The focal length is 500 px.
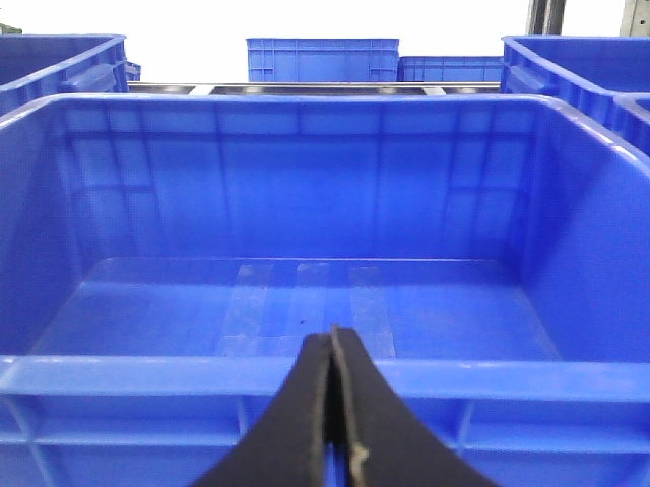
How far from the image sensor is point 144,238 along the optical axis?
1.450ft

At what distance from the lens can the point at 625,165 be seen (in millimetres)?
281

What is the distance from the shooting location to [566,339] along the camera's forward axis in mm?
344

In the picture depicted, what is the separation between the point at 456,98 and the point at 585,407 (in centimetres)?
28.4

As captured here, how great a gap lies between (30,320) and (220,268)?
0.145 m

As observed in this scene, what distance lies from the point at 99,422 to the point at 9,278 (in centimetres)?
22.7

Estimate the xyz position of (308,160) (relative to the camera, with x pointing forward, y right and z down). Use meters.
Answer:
(0.404, -0.017, -0.059)

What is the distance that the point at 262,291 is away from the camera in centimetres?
41.1

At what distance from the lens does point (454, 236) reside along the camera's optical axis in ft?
1.432

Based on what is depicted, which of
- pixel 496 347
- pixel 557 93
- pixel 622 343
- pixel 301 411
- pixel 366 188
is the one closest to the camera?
pixel 301 411

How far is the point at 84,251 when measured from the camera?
0.426 metres

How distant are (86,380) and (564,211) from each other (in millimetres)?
315

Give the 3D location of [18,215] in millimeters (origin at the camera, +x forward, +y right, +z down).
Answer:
(342, -211, -12)

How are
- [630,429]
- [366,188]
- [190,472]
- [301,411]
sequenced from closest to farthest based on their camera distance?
[301,411], [630,429], [190,472], [366,188]

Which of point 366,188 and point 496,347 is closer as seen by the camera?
point 496,347

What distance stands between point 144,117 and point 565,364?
35.0cm

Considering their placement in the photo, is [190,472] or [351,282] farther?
[351,282]

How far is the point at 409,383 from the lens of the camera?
14.0cm

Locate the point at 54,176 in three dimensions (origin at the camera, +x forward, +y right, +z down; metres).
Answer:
(0.384, -0.210, -0.044)

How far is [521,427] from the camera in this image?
6.02 inches

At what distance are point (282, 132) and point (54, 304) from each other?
0.219 meters

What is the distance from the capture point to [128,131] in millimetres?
396

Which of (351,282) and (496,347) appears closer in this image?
(496,347)
